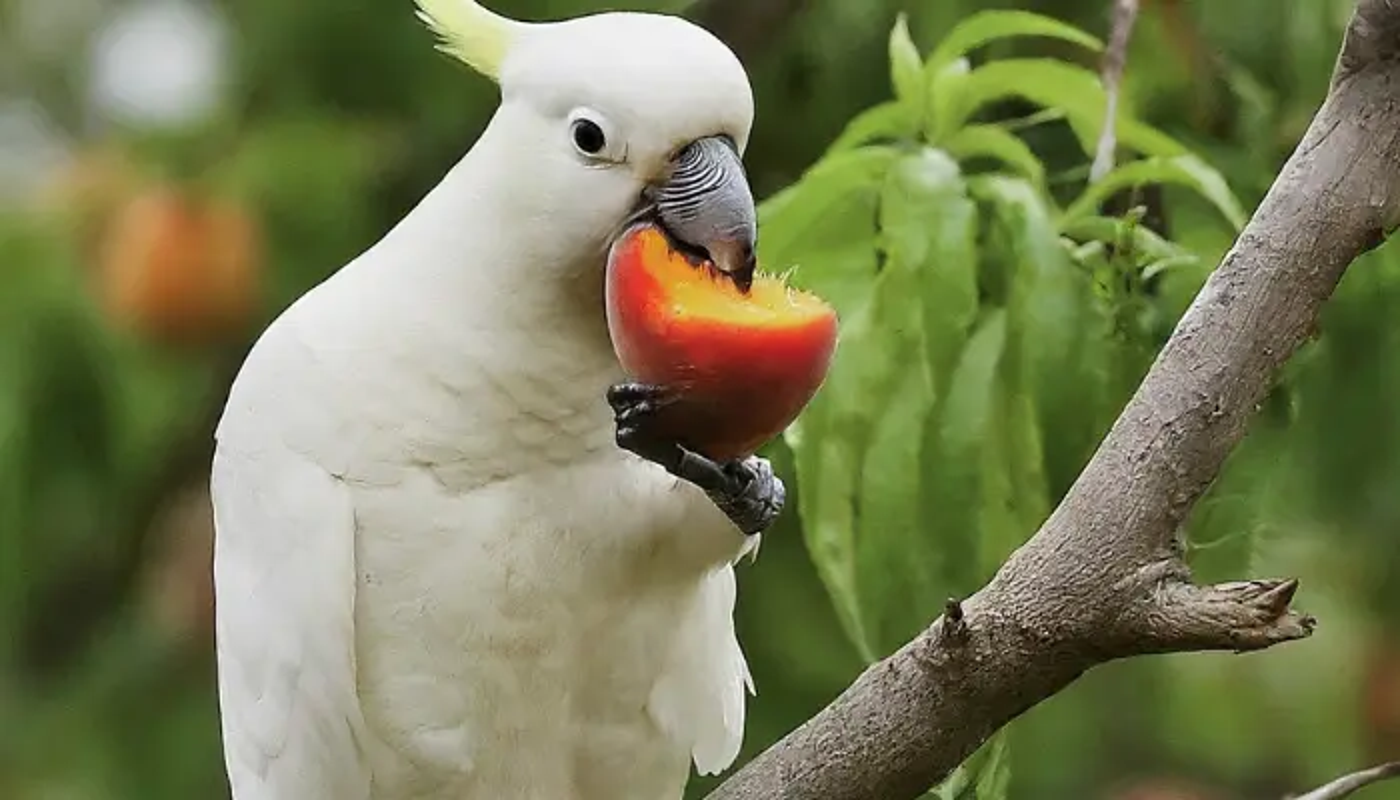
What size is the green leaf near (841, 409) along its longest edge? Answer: around 148mm
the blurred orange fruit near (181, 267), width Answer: around 65mm
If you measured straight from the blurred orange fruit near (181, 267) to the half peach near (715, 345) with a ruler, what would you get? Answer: around 498mm
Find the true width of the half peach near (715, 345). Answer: around 58mm
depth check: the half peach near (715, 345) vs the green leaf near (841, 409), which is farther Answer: the green leaf
